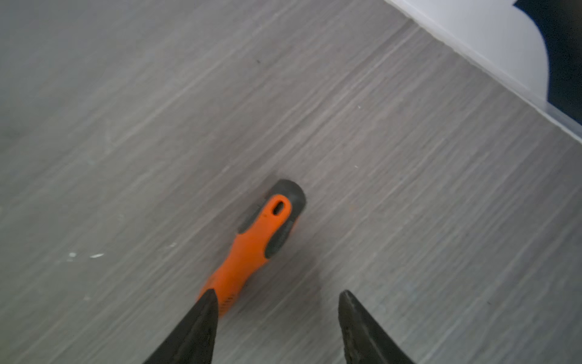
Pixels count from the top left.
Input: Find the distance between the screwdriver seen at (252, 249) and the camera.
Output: 0.108 m.
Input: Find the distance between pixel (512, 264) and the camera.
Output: 0.112 m.
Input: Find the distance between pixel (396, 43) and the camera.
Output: 0.152 m.
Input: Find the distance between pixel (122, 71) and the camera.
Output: 0.163 m.
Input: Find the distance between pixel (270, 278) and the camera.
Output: 0.119 m.
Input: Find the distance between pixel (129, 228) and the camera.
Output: 0.132 m.
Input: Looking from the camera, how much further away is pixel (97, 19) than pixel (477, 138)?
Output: 0.049 m.
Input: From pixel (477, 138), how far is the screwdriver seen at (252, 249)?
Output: 0.155 m.
